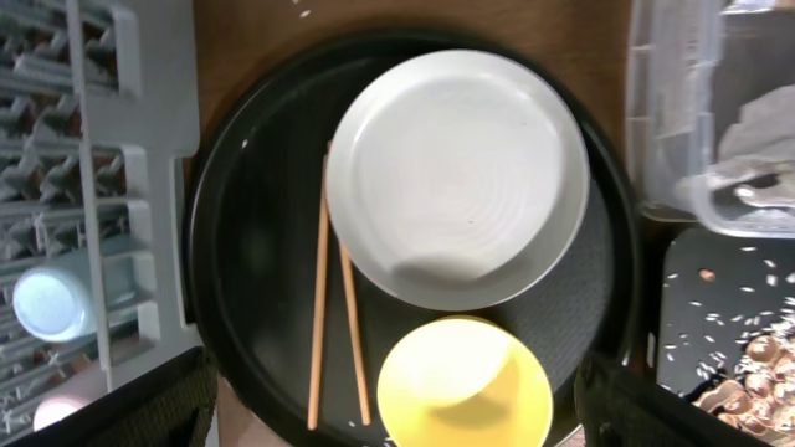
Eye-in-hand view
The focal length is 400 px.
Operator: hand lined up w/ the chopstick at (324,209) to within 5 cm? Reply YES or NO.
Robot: NO.
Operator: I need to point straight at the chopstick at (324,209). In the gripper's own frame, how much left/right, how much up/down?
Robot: Left: 5.9 cm and down: 5.8 cm.
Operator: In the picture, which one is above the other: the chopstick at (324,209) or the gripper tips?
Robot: The chopstick at (324,209).
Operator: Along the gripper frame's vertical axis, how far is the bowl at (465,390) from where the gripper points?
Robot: Down: 18.8 cm.
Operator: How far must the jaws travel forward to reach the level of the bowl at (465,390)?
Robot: ~16.8 cm.
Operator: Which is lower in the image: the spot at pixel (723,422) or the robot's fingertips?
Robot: The spot at pixel (723,422).
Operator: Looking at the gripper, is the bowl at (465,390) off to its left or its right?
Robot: Right.
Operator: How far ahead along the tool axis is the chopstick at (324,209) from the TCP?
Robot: ~23.6 cm.
